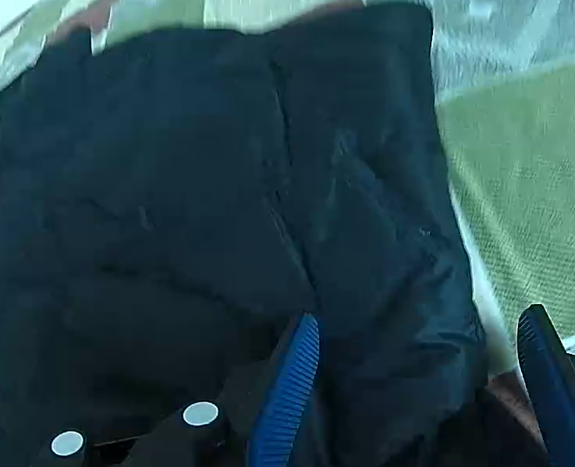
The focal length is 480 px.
**Is the camera more than 8 centimetres away from the spot at pixel [508, 207]?**
Yes.

**Is the camera more than 7.4 centimetres away from the spot at pixel [252, 175]?**
Yes.

**Is the camera more than 30 centimetres away from the spot at pixel [165, 408]?**
No.

**Is the camera more than 30 centimetres away from the spot at pixel [108, 99]?**
No.

**Is the camera more than 10 centimetres away from the spot at pixel [310, 125]?**
Yes.

**Is the camera more than 12 centimetres away from the spot at pixel [229, 412]?**
No.

**More than 30 centimetres between the camera and the spot at pixel [544, 195]?**
No.

